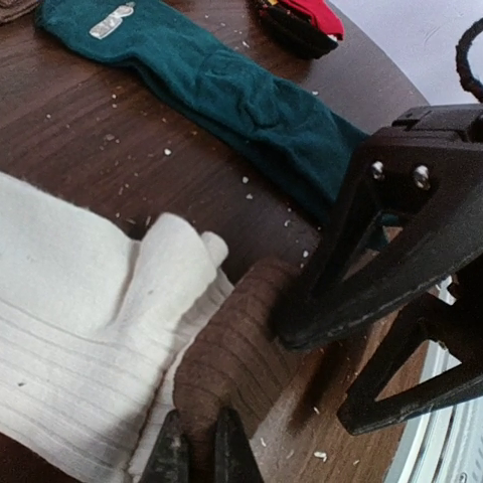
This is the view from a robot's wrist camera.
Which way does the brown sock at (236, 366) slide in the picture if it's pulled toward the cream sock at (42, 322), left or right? Left.
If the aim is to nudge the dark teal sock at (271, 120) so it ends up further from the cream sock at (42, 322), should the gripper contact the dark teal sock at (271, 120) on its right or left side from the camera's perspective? Left.
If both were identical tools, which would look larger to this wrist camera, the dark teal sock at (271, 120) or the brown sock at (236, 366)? The brown sock.
